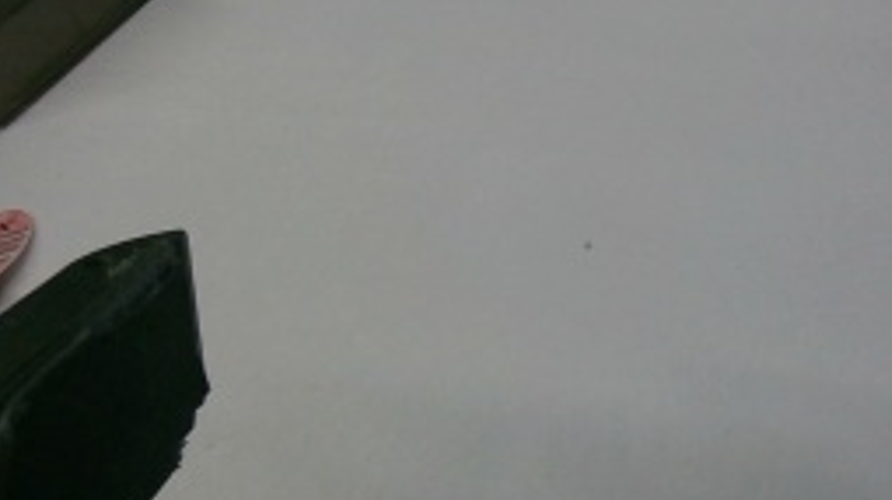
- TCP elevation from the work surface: 0.071 meters
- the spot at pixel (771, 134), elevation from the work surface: 0.000 meters
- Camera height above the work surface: 0.155 meters
